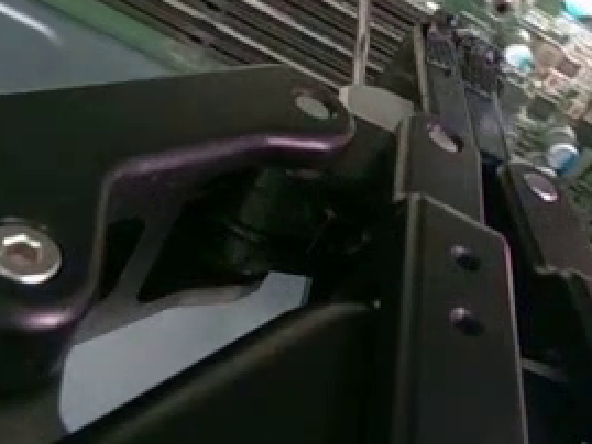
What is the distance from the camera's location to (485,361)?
0.082 meters

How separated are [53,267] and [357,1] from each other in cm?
14.9

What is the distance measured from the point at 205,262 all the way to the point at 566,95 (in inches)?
5.55

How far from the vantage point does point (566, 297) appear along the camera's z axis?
101 mm

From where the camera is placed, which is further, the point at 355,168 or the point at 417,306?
the point at 355,168

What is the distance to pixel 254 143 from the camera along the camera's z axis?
0.340 ft

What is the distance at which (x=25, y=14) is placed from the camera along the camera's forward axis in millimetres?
215

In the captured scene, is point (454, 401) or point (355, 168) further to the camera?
point (355, 168)

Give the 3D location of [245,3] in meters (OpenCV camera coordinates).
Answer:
(-0.012, -0.054, 0.212)

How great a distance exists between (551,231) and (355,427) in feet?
0.165

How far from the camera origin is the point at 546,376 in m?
0.095

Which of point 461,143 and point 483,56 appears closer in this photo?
point 461,143

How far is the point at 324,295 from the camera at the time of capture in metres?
0.115

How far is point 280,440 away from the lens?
0.075 meters

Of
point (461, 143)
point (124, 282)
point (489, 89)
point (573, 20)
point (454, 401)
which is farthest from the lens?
point (573, 20)

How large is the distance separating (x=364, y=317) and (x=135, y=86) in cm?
3.7

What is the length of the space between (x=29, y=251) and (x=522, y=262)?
6.2cm

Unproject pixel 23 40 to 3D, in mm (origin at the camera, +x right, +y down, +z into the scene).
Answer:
(-65, -44, 210)

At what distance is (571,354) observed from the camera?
9.6cm

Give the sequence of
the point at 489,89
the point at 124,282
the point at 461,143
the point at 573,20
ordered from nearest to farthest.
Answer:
1. the point at 124,282
2. the point at 461,143
3. the point at 489,89
4. the point at 573,20

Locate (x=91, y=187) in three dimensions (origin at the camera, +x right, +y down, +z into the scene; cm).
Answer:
(-1.9, -0.3, 8.5)

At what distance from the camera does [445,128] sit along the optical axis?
0.127 metres

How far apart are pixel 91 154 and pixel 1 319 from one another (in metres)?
0.024
